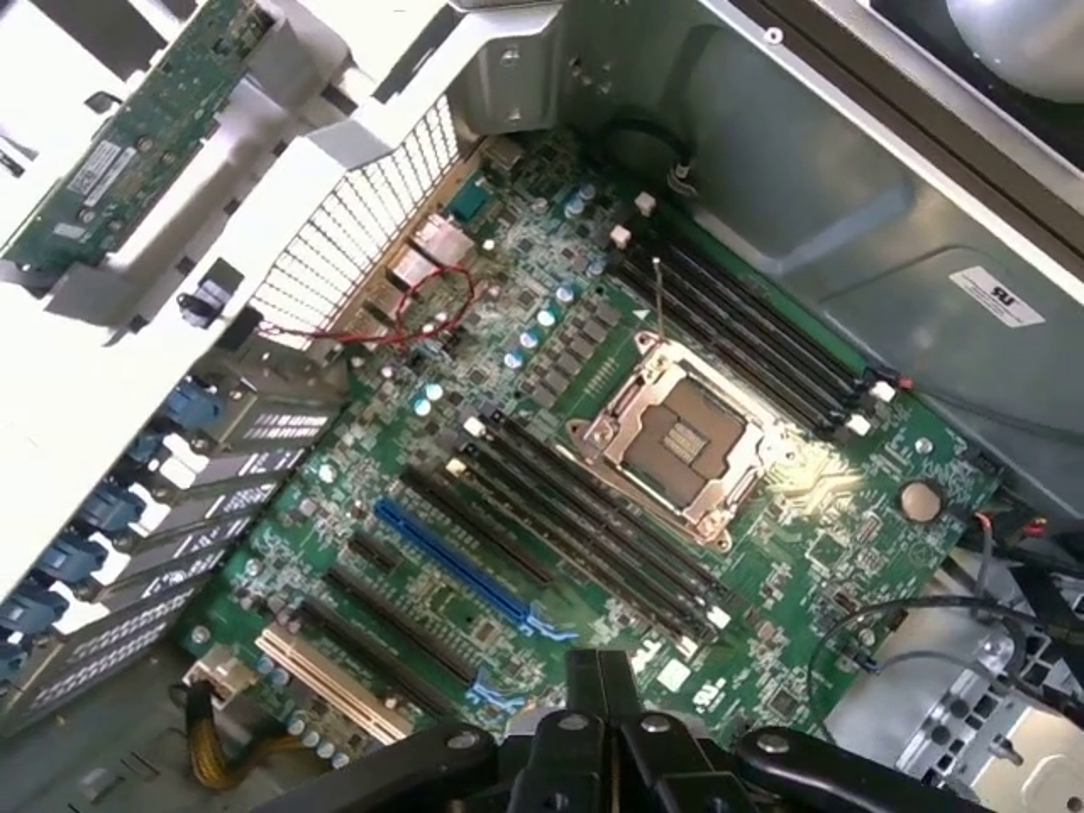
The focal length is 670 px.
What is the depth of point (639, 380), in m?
0.333
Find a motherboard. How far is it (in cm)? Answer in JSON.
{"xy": [603, 441], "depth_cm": 32.9}
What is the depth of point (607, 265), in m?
0.331
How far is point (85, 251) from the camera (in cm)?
30.9
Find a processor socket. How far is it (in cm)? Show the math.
Pixel: (686, 439)
Opposite edges: (618, 390), (749, 489)
Apparent size = √((749 − 618)² + (489 − 390)²) = 164 px
Physical size ≈ 8.1 cm
Distance from the camera = focal length × physical size ÷ apparent size = 670 × 8.1 ÷ 164 = 33.1 cm
